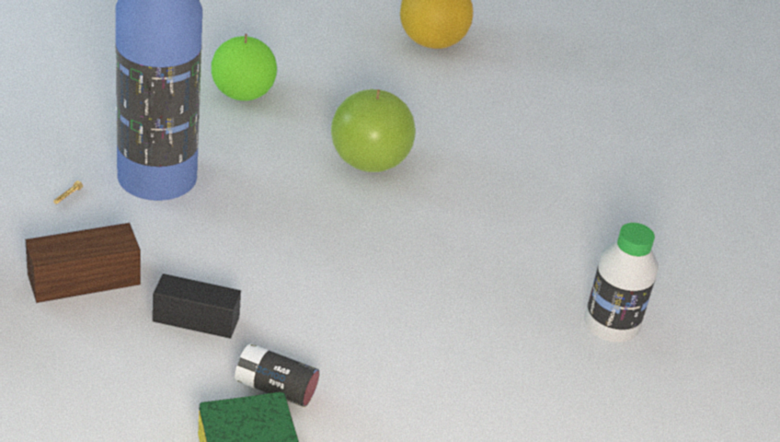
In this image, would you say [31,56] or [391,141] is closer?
[391,141]

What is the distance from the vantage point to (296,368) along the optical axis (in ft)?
3.808

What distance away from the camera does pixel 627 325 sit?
1264 millimetres

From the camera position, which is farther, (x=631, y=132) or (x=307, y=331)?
(x=631, y=132)

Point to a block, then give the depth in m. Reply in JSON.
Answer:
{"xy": [196, 306], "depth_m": 1.208}

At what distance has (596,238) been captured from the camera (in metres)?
1.386

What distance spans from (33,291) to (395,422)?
333 millimetres

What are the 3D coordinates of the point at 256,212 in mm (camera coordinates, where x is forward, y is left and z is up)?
(1359, 126, 8)

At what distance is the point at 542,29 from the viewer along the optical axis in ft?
5.483

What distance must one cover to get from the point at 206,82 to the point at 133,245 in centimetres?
32.0

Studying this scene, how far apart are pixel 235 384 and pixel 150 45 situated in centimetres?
30.3

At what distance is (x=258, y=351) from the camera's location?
3.842 ft

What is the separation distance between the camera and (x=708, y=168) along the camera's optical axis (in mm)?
1494

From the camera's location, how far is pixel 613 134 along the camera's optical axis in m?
1.523

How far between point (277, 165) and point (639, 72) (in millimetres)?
457

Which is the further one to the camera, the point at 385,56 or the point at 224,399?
the point at 385,56

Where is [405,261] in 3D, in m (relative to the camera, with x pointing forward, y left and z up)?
(1.328, -0.014, -0.037)

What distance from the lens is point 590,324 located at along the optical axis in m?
1.280
